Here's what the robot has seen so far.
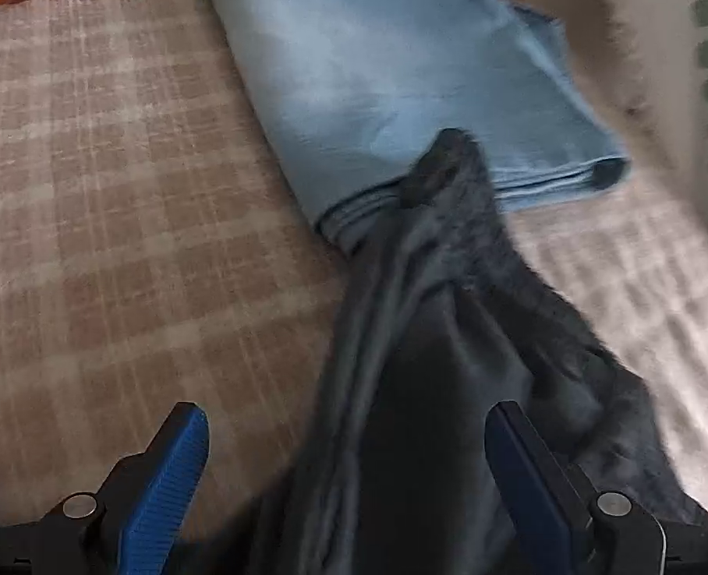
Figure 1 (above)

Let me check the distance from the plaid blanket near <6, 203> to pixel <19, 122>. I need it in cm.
4.9
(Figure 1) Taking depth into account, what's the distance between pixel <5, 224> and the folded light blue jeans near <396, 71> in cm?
21.5
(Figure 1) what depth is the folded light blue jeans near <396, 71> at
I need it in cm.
25.2
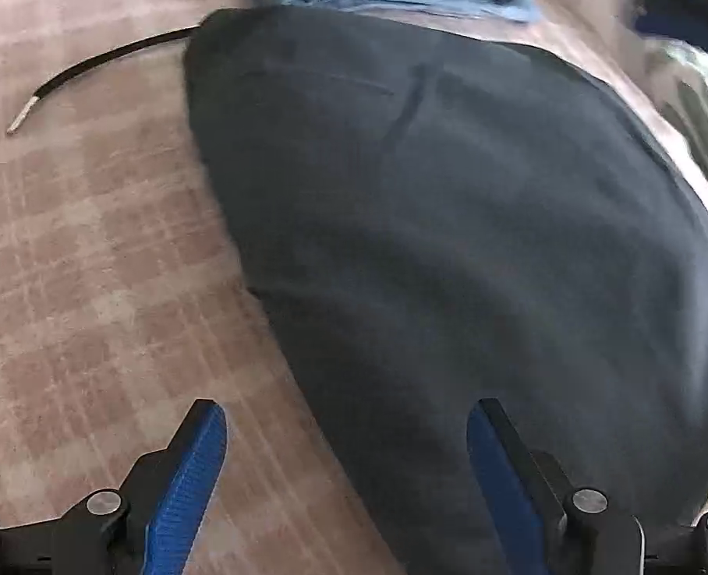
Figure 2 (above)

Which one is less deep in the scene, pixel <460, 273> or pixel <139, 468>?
pixel <139, 468>
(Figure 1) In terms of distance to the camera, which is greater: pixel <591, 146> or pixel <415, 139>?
pixel <591, 146>
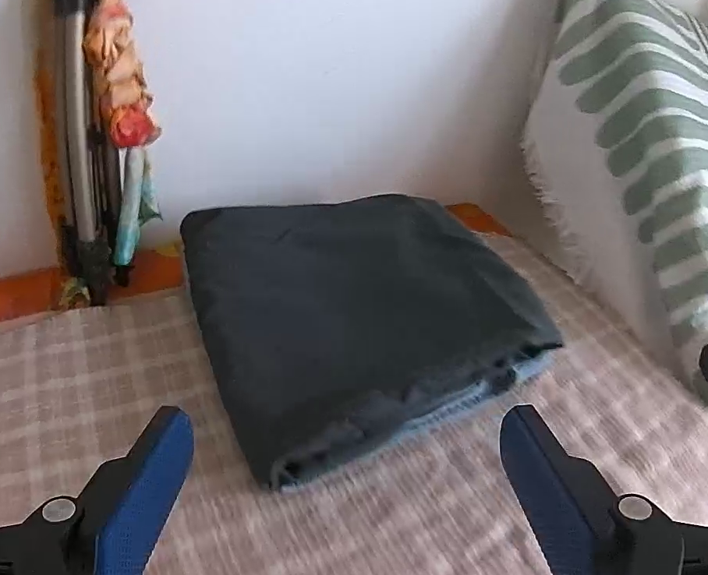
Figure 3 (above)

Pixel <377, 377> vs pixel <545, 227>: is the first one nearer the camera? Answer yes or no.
Yes
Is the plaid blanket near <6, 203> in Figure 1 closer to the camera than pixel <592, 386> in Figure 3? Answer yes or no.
Yes
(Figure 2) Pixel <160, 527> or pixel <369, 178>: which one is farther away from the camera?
pixel <369, 178>
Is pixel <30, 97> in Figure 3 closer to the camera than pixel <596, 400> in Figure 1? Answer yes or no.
No
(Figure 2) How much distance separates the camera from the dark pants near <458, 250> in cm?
16.3
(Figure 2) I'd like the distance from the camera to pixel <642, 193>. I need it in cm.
20.8
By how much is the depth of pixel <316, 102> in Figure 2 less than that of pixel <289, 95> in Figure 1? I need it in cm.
5.1
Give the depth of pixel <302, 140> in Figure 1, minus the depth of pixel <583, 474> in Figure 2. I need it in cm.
6.2
